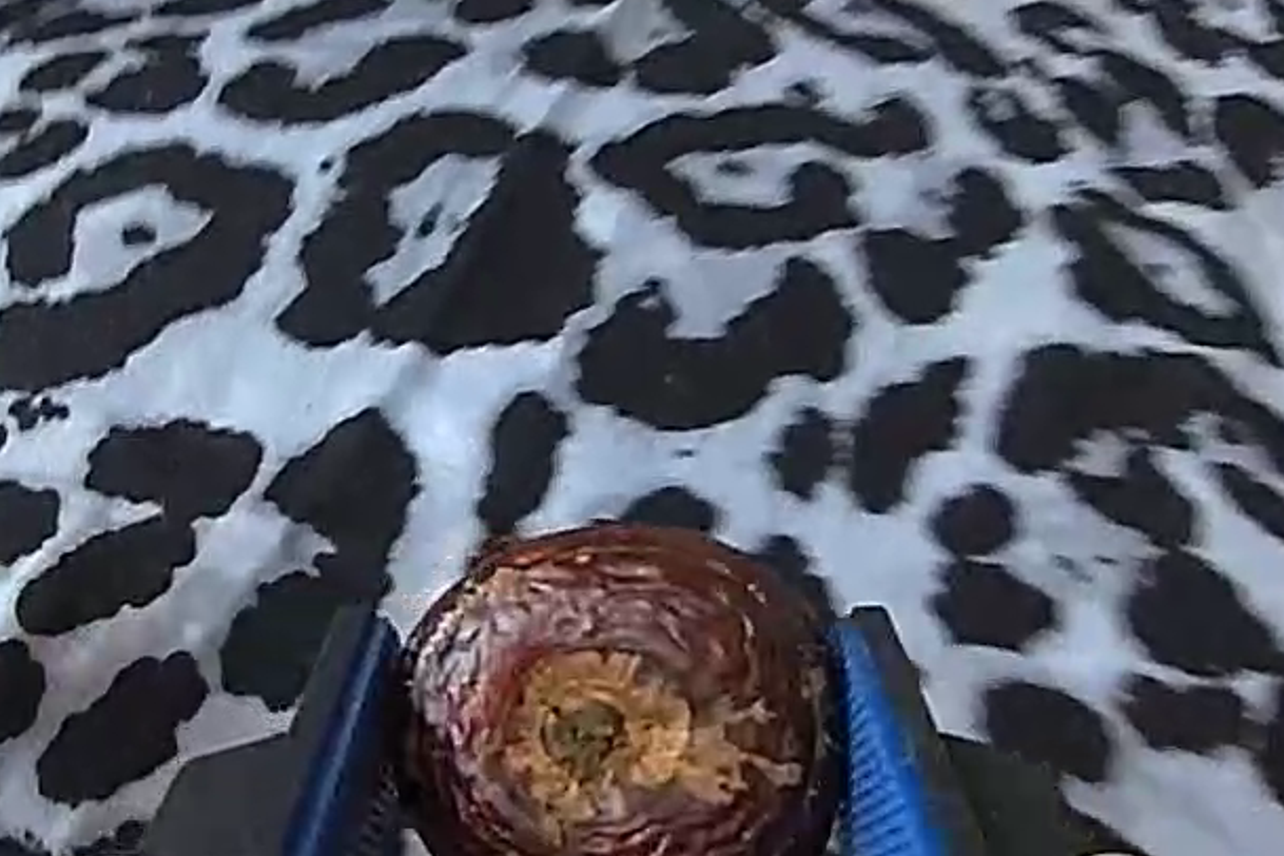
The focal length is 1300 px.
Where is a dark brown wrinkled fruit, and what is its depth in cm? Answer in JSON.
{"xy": [620, 762], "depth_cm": 10.4}
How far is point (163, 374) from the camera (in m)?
0.252
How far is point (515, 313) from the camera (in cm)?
25.8
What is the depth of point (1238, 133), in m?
0.292
